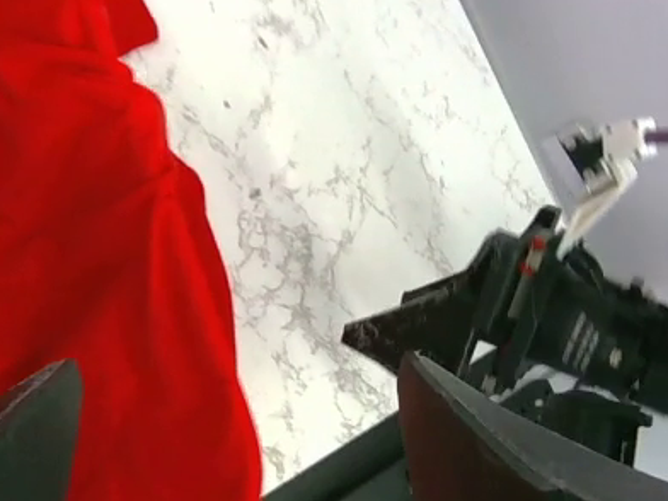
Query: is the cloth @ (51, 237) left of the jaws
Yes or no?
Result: yes
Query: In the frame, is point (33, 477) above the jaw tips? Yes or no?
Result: no
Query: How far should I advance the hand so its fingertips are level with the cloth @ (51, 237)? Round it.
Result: around 21 centimeters
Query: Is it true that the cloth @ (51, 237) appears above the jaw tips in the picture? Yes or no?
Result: yes
